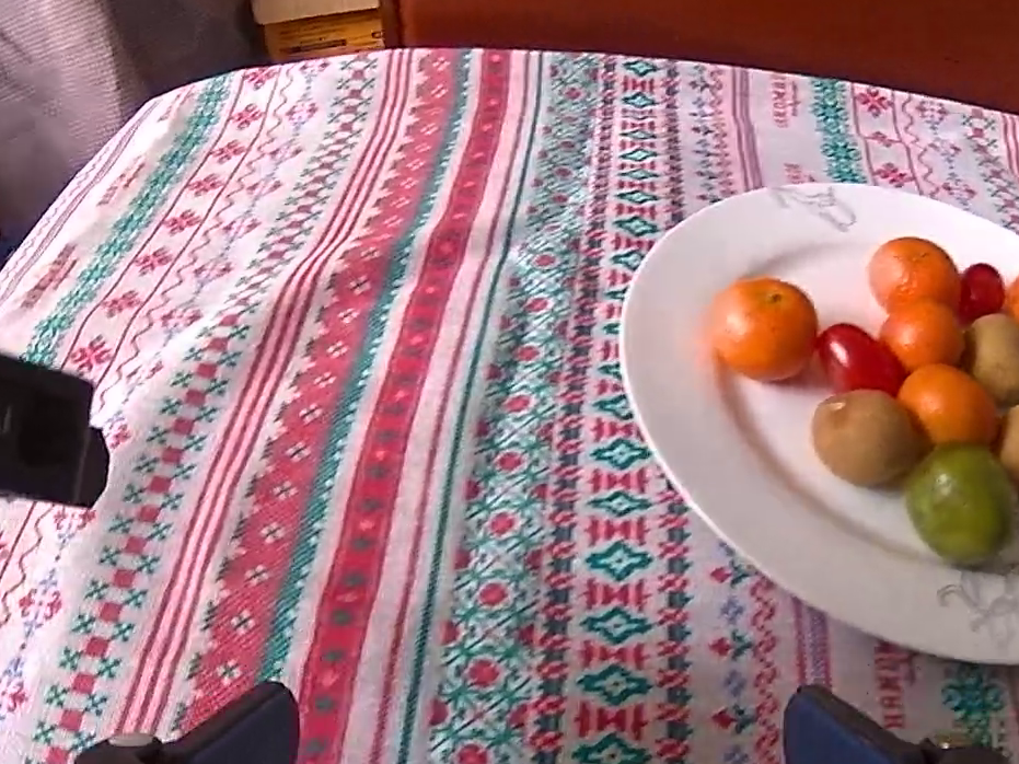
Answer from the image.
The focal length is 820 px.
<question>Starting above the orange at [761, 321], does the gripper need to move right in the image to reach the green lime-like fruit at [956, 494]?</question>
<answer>Yes</answer>
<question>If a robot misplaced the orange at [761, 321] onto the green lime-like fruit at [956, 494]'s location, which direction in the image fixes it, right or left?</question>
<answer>Left</answer>
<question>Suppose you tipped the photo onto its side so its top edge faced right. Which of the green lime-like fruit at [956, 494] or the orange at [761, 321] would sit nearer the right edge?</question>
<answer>The orange</answer>
